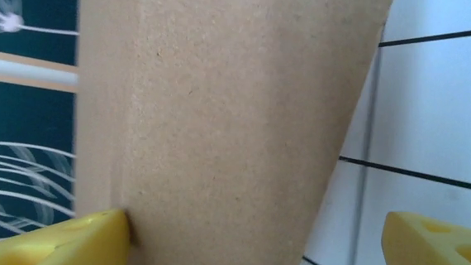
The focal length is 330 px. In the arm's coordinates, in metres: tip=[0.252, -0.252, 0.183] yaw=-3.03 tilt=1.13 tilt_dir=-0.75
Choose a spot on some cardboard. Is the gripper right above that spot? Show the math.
Cardboard: at (236, 115)
Spot straight below the gripper: (255, 227)
Error right in the picture ≈ 0.015 m, after correcting for the viewing angle (in raw pixels, the point is left of the landing spot)
Error up in the picture ≈ 0.026 m
Picture right, in the arm's axes = (cos(yaw), sin(yaw)) = (cos(-3.03), sin(-3.03)) = (-0.994, -0.111)
Picture up, in the arm's axes = (-sin(yaw), cos(yaw)) = (0.111, -0.994)
Move = error right * picture right + error up * picture up = 0.015 * (-0.994, -0.111) + 0.026 * (0.111, -0.994) = (-0.012, -0.028) m
Goal = tip + move = (0.252, -0.252) + (-0.012, -0.028) = (0.240, -0.280) m
Distance to move = sqrt((-0.012)^2 + (-0.028)^2) = 0.030 m
Lined up (within 0.02 m)? 0.030 >= 0.02, so no
